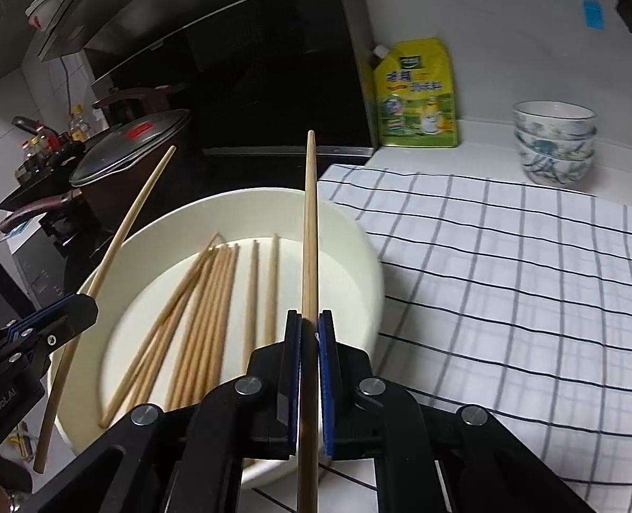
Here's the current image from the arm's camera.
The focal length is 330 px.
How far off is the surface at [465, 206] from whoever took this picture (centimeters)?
It's about 34.4 cm away.

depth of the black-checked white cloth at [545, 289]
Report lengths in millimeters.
The black-checked white cloth at [545, 289] sits about 245 mm away.

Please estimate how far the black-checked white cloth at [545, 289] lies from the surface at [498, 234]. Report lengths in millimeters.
That's roughly 84 mm.

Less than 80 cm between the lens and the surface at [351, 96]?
yep

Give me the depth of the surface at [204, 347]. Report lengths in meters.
It's roughly 0.254 m from the lens.

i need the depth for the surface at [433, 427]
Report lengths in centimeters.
7.0 cm or so.

